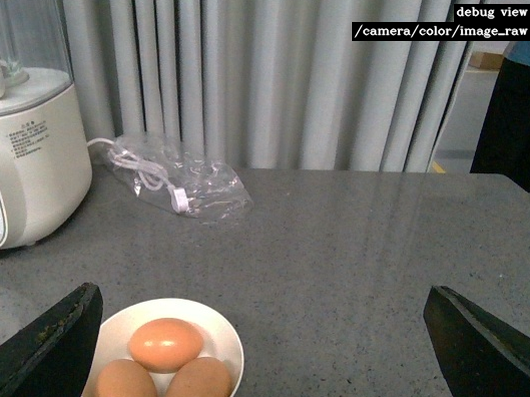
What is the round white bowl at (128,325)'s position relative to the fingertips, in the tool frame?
Left 8.6 centimetres; down 17.4 centimetres; forward 15.4 centimetres
